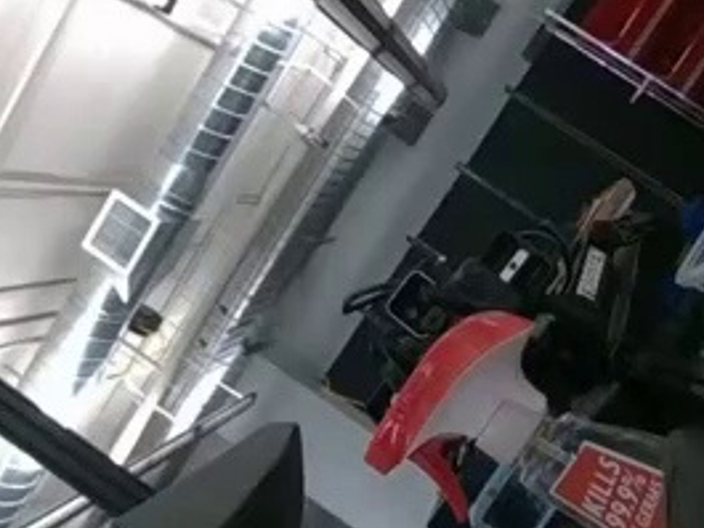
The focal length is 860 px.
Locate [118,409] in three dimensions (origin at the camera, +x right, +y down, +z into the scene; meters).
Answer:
(-1.440, 0.913, 5.394)

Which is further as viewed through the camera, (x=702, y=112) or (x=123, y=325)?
(x=123, y=325)

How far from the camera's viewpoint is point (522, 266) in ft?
2.093

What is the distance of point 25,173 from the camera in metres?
3.986

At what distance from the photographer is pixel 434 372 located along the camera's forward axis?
1.189 feet

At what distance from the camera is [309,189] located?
5333 millimetres

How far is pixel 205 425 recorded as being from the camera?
18.075 feet

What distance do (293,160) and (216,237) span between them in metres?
0.671

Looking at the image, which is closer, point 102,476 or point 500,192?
point 102,476

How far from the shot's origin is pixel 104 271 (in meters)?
4.829

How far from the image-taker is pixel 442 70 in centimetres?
539.4

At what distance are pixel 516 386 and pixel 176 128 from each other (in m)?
4.565

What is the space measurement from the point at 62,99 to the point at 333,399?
8.176 ft

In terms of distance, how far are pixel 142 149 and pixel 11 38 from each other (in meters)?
1.250

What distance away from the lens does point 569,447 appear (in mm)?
349

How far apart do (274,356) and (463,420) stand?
5.290m

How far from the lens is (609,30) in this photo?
189.13 inches

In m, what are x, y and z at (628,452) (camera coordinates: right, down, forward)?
(0.114, 0.078, 0.344)

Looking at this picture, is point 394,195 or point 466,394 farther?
point 394,195

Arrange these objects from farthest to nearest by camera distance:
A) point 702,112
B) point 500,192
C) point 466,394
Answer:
point 500,192, point 702,112, point 466,394

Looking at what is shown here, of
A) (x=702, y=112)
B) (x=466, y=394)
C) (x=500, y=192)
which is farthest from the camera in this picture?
(x=500, y=192)

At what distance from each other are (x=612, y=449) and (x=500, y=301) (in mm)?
278

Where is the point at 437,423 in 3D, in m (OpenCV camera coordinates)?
(0.037, 0.068, 0.363)
